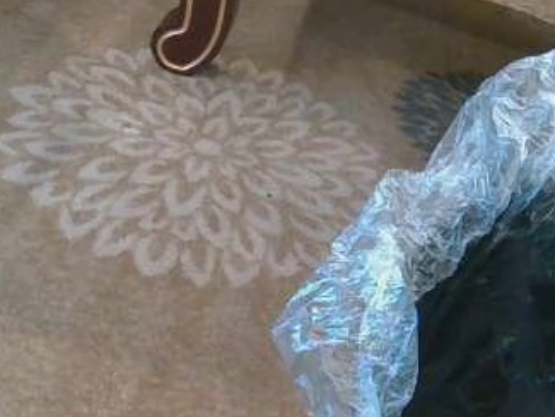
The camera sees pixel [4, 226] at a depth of 26 in.
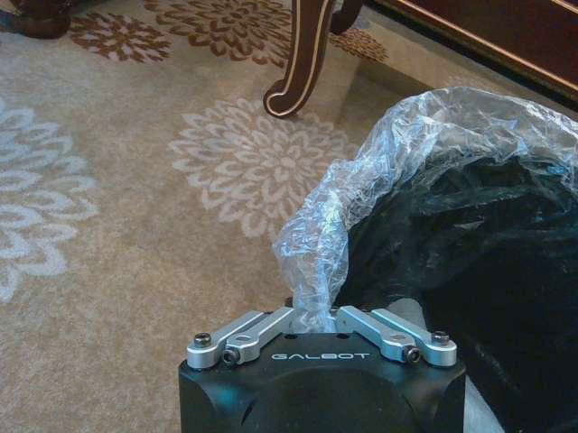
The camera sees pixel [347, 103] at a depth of 39 in.
